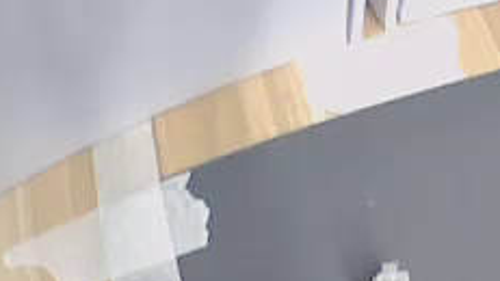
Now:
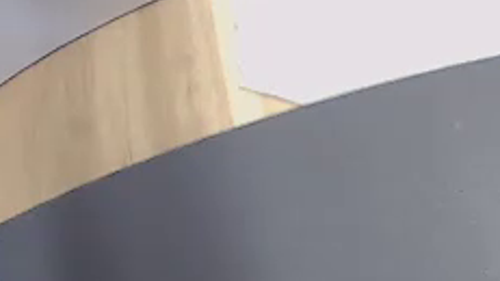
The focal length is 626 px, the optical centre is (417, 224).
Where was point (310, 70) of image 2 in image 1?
[344, 101]
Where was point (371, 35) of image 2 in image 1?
[367, 87]
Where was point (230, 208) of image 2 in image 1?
[315, 154]
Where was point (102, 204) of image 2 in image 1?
[255, 155]
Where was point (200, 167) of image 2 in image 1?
[301, 139]
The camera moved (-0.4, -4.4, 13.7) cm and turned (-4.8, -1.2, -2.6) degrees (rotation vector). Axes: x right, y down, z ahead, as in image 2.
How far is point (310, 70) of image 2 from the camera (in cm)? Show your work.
Match in image 1: (344, 101)
Lens distortion: too large to triangulate
Depth by eye ~ 9.0 cm
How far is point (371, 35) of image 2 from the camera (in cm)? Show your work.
Match in image 1: (367, 87)
Lens distortion: too large to triangulate
Depth by eye ~ 9.2 cm
